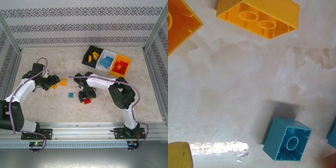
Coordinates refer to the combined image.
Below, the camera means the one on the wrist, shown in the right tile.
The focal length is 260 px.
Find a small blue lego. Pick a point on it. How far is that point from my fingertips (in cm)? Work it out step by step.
Where the fingertips would meet: pixel (276, 156), depth ≈ 9.4 cm
Small blue lego: pixel (287, 139), depth ≈ 22.3 cm
Ahead = object depth - fingertip depth = 22.3 - 9.4 = 12.9 cm
Right of the fingertips ≈ 1.1 cm
Down from the fingertips ≈ 3.2 cm
Total distance = √(ahead² + right² + down²) = √(12.9² + 1.1² + 3.2²) = 13.3 cm
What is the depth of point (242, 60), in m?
0.203
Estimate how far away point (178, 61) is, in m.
0.175
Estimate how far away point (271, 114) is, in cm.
23.2
